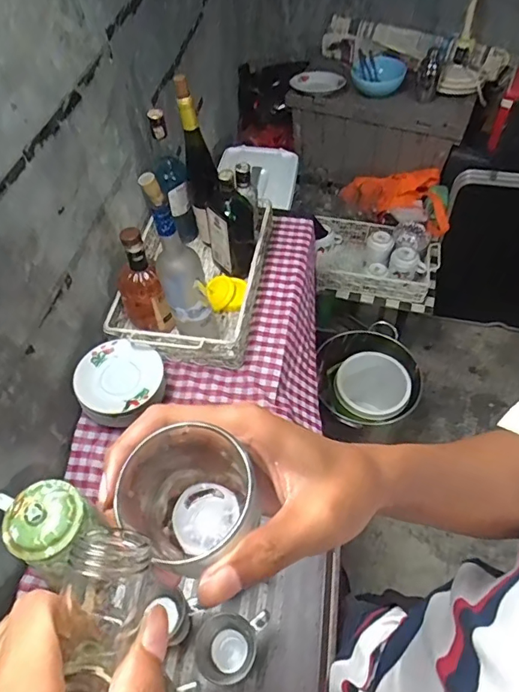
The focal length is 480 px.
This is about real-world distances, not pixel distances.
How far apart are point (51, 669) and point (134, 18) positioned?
1.047m

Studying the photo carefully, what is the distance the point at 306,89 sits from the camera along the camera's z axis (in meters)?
1.558

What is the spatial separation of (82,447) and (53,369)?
0.157 m

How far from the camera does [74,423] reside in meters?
0.855

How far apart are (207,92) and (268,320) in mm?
908

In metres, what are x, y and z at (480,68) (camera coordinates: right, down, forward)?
(0.723, -0.907, 1.570)

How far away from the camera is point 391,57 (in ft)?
5.169

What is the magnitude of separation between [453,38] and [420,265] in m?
0.721

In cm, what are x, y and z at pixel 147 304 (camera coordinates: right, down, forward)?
(-20.9, -7.8, 89.3)

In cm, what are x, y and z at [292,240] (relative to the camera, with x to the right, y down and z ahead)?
(7.8, -24.6, 111.8)

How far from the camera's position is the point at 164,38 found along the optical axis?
1.040 m

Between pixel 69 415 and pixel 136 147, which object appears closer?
pixel 69 415

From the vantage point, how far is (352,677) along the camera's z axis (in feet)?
1.672

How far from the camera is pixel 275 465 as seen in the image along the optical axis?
21.9 centimetres

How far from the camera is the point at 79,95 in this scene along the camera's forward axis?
76.3cm

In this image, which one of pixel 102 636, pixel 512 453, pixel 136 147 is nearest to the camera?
pixel 102 636

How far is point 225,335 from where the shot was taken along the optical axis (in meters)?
0.970

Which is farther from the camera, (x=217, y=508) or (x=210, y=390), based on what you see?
(x=210, y=390)

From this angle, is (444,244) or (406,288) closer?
(406,288)

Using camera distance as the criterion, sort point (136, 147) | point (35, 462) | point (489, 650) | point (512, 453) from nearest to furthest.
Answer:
point (489, 650) → point (512, 453) → point (35, 462) → point (136, 147)

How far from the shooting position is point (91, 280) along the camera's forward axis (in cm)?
88.5

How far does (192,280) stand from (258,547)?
0.660 m

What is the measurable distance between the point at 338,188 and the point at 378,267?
0.392 meters
